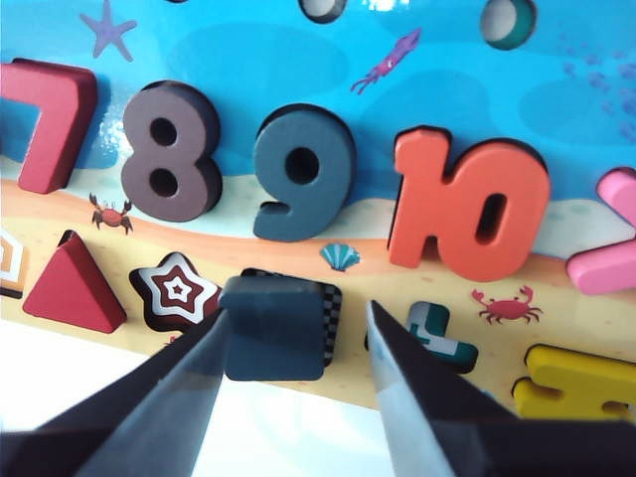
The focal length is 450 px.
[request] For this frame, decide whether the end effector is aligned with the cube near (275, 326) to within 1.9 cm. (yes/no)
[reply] Yes.
